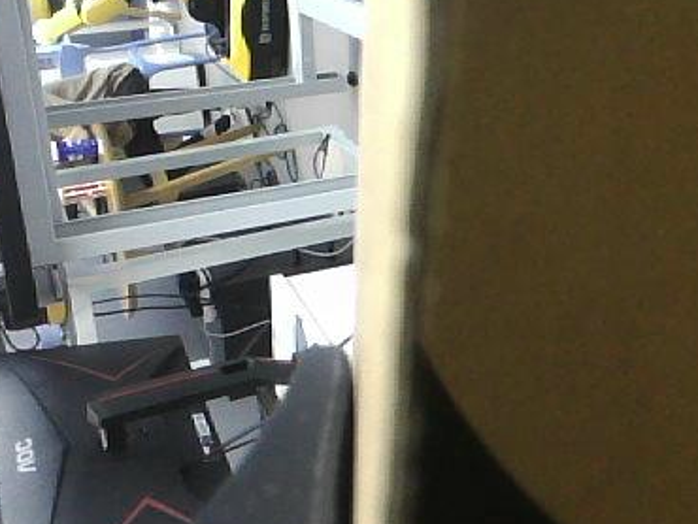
Question: What is the depth value of the surface at column 78, row 46?
[a] 3.00 metres
[b] 5.13 metres
Answer: [a]

Question: Estimate the camera's range to the surface at column 314, row 509.
[a] 0.02 metres
[b] 0.04 metres
[c] 0.08 metres
[d] 0.16 metres
Answer: [c]

Question: distance camera the surface at column 208, row 136
[a] 14.52 metres
[b] 6.65 metres
[c] 3.05 metres
[d] 1.40 metres
Answer: [c]

Question: Distance between the surface at column 314, row 509 and the surface at column 59, row 44 please
[a] 2.16 metres
[b] 3.14 metres
Answer: [b]

Question: how far is the surface at column 49, row 317 from the surface at column 314, row 229 in real life
[a] 3.47 metres
[b] 1.01 metres
[c] 0.54 metres
[d] 1.87 metres
Answer: [c]

